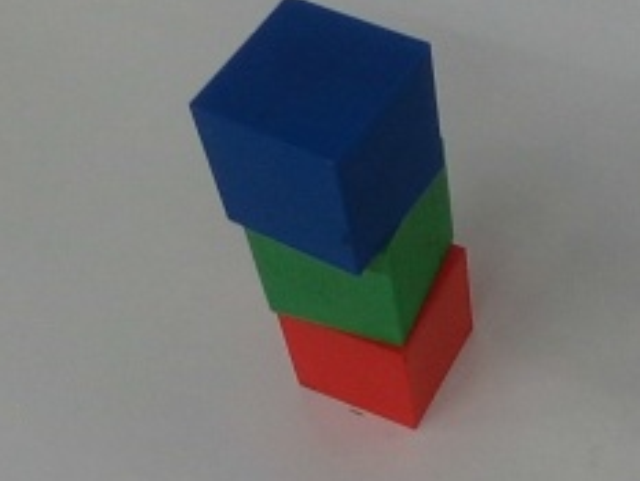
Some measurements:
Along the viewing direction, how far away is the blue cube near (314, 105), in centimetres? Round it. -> About 35 centimetres.
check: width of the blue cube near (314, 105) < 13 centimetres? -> Yes
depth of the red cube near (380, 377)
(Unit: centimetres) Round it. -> 43 centimetres.
